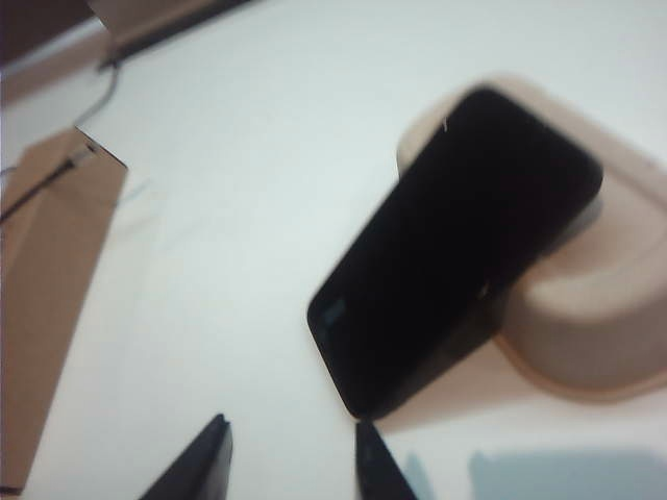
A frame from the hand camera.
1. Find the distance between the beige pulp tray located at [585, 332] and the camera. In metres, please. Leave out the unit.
0.180
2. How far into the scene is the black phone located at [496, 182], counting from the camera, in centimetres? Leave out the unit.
19.3
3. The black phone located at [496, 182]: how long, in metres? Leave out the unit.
0.160
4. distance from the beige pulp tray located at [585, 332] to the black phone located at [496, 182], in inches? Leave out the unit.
2.6
